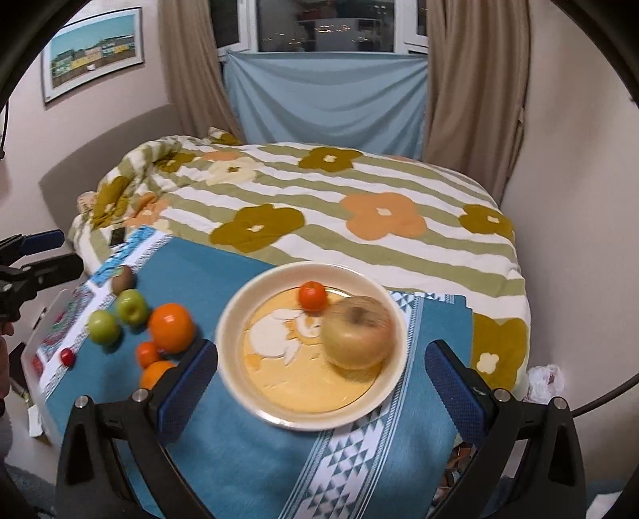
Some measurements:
> Teleop here, how wide is the small tangerine so I can set the jaws? Round it. Answer in a sentence.
The width of the small tangerine is 0.03 m.
> Which of the kiwi and the yellow apple is the camera farther from? Answer in a sentence.
Of the kiwi and the yellow apple, the one sitting further away is the kiwi.
> Of the two, the cream plate and the small tangerine, which is closest to the camera? Answer in a sentence.
Of the cream plate and the small tangerine, the shallower in depth is the cream plate.
